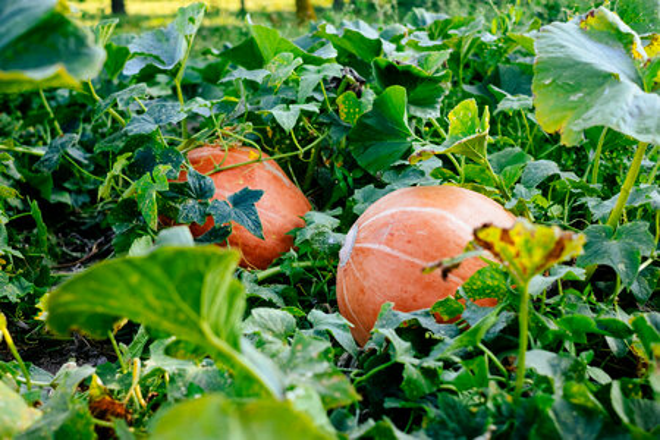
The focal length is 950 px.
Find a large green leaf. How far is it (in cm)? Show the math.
Position in the image: (166, 305)
Opposite edges: (66, 282), (275, 373)
Span in pixels = √((275 − 66)² + (373 − 282)²) = 228 px
True span ≈ 26.9 cm
Depth = focal length × true span ÷ span in pixels = 950 × 26.9 ÷ 228 = 112.1 cm
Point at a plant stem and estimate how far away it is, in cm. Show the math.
Position in the image: (522, 338)
Opposite edges: (517, 401), (525, 282)
Span in pixels = √((525 − 517)² + (401 − 282)²) = 119 px
True span ≈ 15.9 cm
Depth = focal length × true span ÷ span in pixels = 950 × 15.9 ÷ 119 = 126.9 cm
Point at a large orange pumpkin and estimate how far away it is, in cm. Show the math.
Position in the image: (409, 251)
Opposite edges: (339, 305), (483, 195)
Span in pixels = √((483 − 339)² + (305 − 195)²) = 181 px
True span ≈ 33.4 cm
Depth = focal length × true span ÷ span in pixels = 950 × 33.4 ÷ 181 = 175.3 cm
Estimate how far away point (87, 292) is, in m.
1.124
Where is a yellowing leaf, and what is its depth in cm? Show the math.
Position in the image: (530, 247)
Opposite edges: (475, 241), (581, 250)
Span in pixels = √((581 − 475)² + (250 − 241)²) = 106 px
True span ≈ 13.4 cm
Depth = focal length × true span ÷ span in pixels = 950 × 13.4 ÷ 106 = 120.1 cm
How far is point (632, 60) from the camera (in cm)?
158.0
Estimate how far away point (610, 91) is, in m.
1.489
